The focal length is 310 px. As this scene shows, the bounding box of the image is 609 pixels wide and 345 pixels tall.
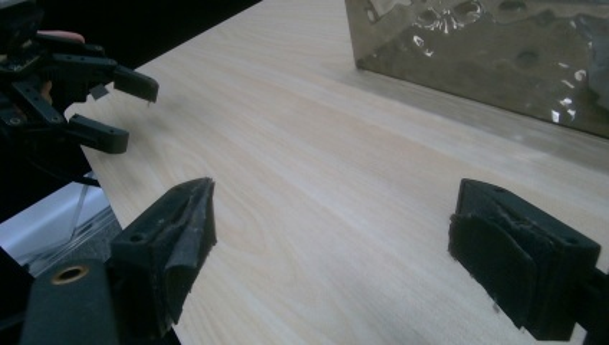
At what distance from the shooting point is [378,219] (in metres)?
0.186

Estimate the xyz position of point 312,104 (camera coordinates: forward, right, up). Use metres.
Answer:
(0.287, 0.008, 0.062)

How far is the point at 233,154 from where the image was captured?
0.872ft

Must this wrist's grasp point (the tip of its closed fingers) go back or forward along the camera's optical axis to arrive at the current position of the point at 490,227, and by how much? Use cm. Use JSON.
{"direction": "back", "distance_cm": 3.5}

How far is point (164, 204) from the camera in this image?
0.077m

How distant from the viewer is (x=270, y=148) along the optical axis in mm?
258

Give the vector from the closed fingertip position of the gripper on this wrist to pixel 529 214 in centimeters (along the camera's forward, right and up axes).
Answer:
(-4.1, 4.3, -0.3)

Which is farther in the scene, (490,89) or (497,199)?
(490,89)

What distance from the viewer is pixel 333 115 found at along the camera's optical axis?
266mm

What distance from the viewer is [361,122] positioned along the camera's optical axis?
0.823 feet

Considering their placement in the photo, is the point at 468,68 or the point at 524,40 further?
the point at 468,68

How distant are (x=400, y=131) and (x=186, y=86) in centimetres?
27.4

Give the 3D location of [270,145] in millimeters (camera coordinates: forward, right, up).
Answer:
(261, -28, 22)

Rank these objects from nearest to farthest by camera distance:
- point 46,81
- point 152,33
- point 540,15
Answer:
1. point 540,15
2. point 46,81
3. point 152,33

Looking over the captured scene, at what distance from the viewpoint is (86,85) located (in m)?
0.293

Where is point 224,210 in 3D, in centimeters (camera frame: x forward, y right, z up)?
(22.3, -5.7, -2.7)

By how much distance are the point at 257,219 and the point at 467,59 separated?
0.586 feet

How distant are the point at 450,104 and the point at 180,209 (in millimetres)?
224

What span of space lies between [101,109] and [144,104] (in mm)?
70

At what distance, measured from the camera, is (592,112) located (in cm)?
17.6

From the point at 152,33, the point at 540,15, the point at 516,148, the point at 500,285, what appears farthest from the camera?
the point at 152,33

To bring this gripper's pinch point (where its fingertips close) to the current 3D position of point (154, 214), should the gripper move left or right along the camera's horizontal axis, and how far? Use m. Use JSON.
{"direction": "left", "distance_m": 0.043}

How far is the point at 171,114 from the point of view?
34.4 cm

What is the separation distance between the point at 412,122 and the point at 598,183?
11.1cm

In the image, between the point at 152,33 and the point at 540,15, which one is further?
the point at 152,33

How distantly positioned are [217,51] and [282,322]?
38.8 centimetres

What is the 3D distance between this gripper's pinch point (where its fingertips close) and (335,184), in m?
0.102
